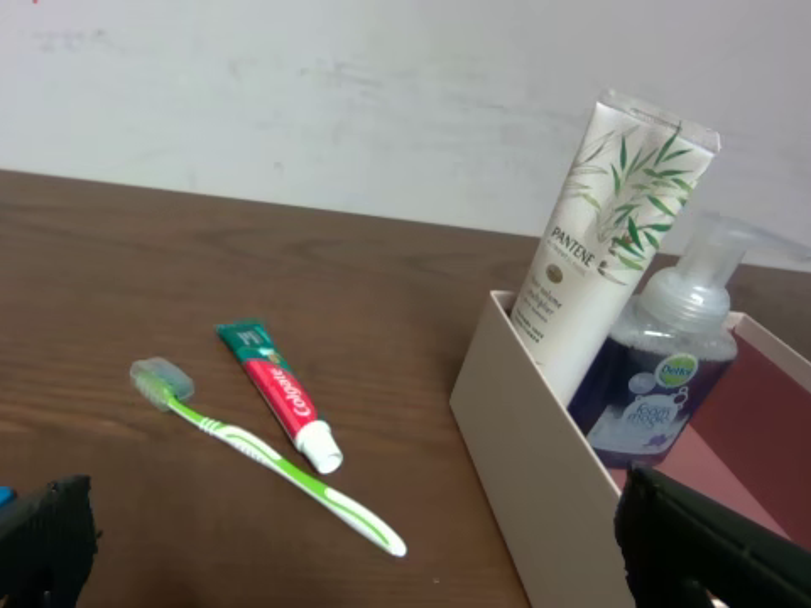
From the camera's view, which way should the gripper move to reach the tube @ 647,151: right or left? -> right
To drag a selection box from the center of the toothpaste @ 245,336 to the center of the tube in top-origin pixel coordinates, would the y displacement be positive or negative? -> negative
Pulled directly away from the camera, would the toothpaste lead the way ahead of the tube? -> yes
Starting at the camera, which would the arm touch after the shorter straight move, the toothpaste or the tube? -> the tube
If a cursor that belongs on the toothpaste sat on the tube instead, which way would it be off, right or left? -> right
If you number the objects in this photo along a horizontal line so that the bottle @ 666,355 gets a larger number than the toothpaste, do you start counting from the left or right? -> left
